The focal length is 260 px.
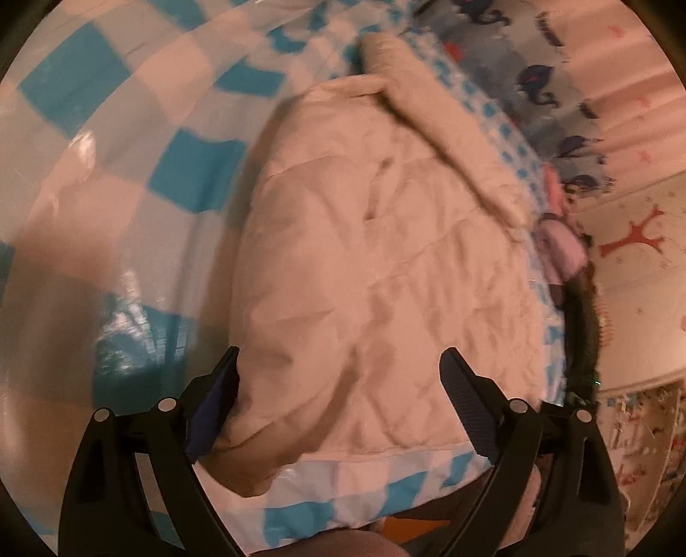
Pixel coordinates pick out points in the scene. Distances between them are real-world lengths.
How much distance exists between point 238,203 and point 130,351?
93mm

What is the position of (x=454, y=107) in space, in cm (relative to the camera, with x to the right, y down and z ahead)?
(18.9, -28.7, 34.0)

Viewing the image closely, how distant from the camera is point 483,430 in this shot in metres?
0.073

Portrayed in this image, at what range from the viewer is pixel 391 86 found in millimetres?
263

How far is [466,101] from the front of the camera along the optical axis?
538mm

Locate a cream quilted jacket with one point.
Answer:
(377, 274)

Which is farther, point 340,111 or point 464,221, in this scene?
point 464,221

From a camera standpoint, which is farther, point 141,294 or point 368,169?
point 368,169

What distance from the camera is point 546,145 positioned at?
0.842 meters

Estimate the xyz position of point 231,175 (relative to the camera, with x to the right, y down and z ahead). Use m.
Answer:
(-0.061, -0.058, 0.131)

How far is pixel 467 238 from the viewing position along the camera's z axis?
27.9 cm

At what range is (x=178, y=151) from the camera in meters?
0.112

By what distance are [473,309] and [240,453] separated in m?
0.244

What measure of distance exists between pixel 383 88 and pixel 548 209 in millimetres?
1085

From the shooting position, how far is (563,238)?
650mm

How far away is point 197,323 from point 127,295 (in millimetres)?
35

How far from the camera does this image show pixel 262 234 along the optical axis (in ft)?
0.398

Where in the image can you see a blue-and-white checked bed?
(86, 86)
